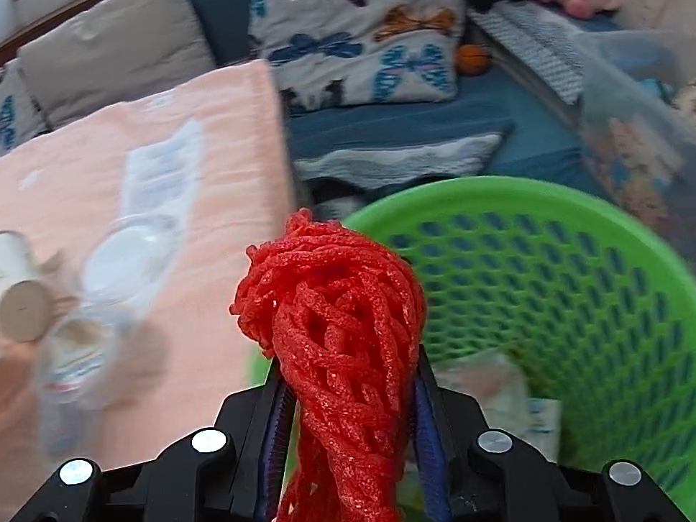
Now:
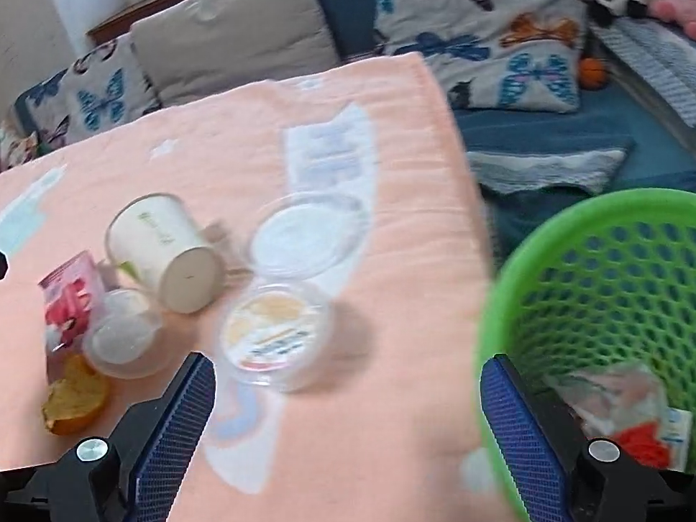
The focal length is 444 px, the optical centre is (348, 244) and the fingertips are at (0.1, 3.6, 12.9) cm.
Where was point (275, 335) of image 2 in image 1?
[78, 358]
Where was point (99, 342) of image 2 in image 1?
out of view
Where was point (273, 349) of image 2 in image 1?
[74, 372]
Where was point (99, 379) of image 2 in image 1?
out of view
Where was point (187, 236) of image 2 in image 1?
[18, 271]
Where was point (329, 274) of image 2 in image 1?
[141, 294]
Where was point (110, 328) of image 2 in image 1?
out of view
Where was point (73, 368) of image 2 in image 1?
out of view
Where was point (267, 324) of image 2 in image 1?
[72, 349]
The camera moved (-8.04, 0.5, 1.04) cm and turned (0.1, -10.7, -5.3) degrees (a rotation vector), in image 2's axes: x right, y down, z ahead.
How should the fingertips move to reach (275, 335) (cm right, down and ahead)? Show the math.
Match in image 1: (78, 358)
Lens distortion: too large to triangulate
Depth ≈ 23.0 cm
Right of the camera = (x − centre x) × depth / focal length = (275 − 348) × 23.0 / 444 = -3.8 cm
Down from the camera = (y − centre y) × depth / focal length = (335 − 244) × 23.0 / 444 = 4.7 cm
From the fingertips = (right, down, depth) − fingertips = (-3.8, 4.7, 23.0) − (0.1, 3.6, 12.9) = (-3.9, 1.1, 10.1) cm
Between the fingers? no
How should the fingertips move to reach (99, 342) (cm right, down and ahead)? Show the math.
Match in image 1: out of view, so can't triangulate
Depth ≈ 25.0 cm
Right of the camera ≈ -16.2 cm
Down from the camera ≈ 6.4 cm
From the fingertips = (right, down, depth) − fingertips = (-16.2, 6.4, 25.0) − (0.1, 3.6, 12.9) = (-16.3, 2.8, 12.1) cm
Between the fingers? no
